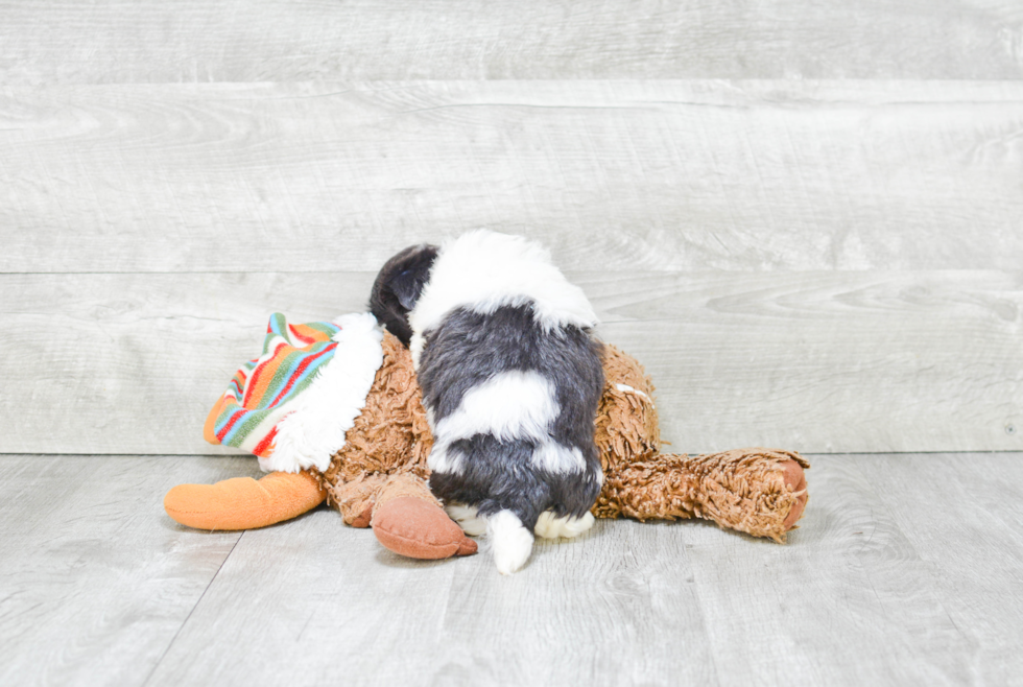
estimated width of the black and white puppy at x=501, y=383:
0.112 m
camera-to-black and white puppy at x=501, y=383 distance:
0.762 m
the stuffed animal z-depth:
0.828 m
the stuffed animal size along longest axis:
0.401 m
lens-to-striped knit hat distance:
0.824 m
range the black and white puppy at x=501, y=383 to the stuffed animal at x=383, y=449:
0.113 m
